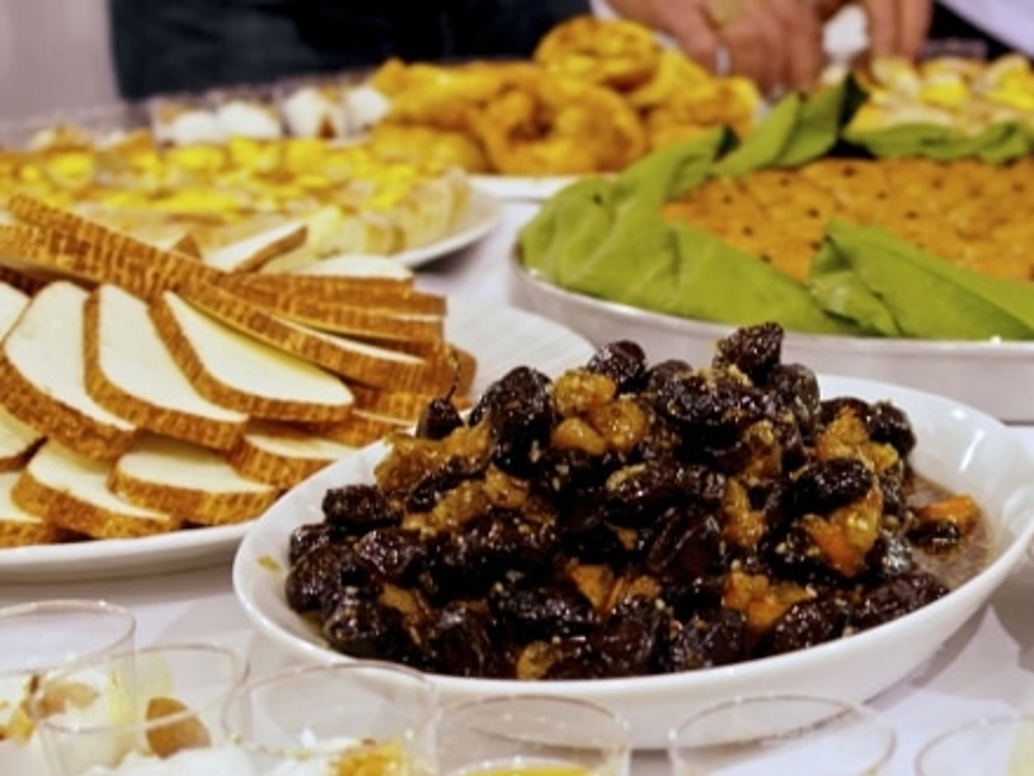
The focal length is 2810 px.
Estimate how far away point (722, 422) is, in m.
0.851
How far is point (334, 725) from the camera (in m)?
0.753
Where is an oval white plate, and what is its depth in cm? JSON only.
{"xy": [811, 671], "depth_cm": 79.7}
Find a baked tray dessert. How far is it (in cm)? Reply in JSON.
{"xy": [964, 245], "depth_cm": 126.2}
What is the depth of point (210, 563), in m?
0.974
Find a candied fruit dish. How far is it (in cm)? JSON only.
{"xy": [633, 525], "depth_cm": 83.7}
